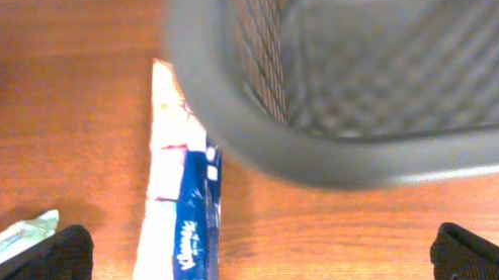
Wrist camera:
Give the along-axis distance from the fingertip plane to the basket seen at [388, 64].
Still 31.2 centimeters.
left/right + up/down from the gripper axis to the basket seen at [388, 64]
The in-plane displacement from the gripper axis to the basket seen at [388, 64] amounts to 13.4 centimeters right and 3.1 centimeters down.
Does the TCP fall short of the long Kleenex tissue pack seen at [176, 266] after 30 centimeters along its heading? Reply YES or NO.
NO.
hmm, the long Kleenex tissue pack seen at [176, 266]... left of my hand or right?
Confirmed: left.
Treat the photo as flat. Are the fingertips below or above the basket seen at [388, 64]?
In the photo, the fingertips are below the basket seen at [388, 64].
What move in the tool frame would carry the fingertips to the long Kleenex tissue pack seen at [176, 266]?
The gripper should go 9.5 centimeters left, 18.7 centimeters down and 15.4 centimeters forward.
